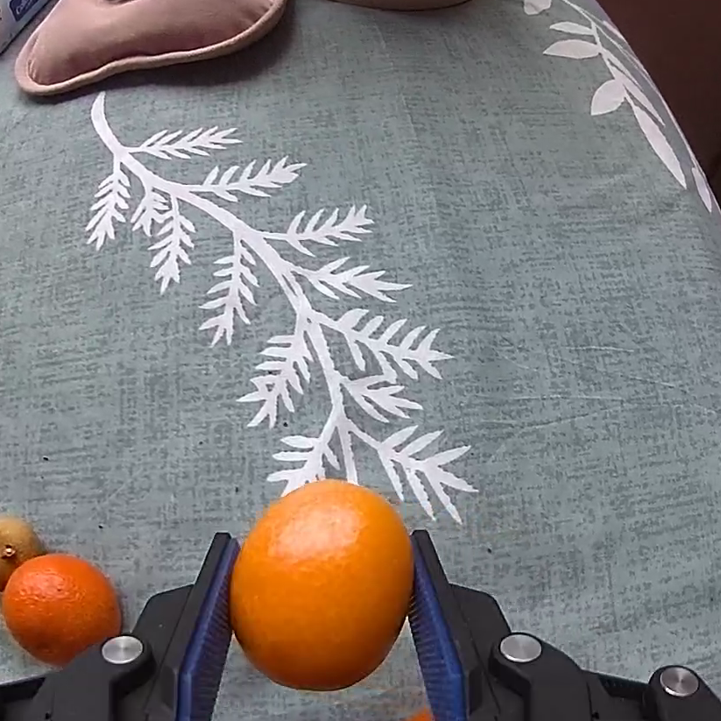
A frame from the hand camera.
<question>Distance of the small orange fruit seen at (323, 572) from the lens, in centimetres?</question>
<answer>9.3 cm</answer>
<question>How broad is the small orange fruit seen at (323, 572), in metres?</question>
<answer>0.034 m</answer>
